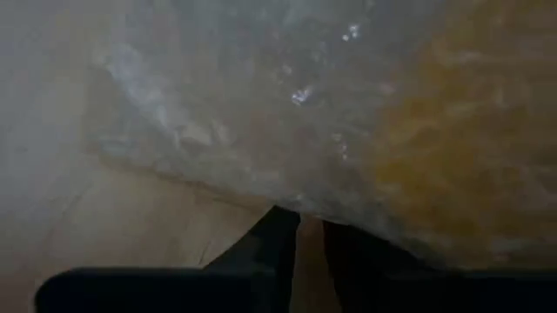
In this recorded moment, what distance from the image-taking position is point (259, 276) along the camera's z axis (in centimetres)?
3.5

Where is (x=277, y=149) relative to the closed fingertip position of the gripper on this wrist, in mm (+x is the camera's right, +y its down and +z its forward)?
(-12, -23, 8)

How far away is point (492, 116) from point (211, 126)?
128 mm

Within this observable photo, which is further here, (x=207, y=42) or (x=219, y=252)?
(x=207, y=42)

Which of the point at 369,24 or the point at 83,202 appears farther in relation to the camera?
the point at 369,24

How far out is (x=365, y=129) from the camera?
0.405 ft

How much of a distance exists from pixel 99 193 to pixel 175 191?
0.095 feet

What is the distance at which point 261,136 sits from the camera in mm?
119

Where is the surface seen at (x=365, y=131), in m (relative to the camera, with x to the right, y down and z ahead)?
(0.037, -0.012, 0.123)

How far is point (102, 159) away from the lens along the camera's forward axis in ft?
0.383

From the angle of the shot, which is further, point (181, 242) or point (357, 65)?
point (357, 65)

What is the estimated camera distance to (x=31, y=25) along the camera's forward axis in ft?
0.443

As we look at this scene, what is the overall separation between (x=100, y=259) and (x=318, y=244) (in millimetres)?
79

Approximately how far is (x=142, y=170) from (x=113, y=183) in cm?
1.1

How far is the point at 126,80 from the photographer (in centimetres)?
12.6

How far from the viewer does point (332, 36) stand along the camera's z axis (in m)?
0.141

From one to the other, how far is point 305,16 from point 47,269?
151 mm

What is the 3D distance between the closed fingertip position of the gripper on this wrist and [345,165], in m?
0.024

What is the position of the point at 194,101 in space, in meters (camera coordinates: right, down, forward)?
(-0.038, -0.025, 0.124)

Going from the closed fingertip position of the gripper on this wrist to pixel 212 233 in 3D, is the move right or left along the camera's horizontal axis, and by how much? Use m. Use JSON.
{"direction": "left", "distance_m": 0.036}

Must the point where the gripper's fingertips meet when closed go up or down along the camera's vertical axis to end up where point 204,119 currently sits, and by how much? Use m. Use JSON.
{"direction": "up", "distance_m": 0.036}

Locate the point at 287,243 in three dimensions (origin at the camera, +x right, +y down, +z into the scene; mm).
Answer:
(2, 21, 71)

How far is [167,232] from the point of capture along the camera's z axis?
4.12 inches

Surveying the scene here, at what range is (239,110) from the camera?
0.404ft

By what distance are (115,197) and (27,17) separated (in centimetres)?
10.5
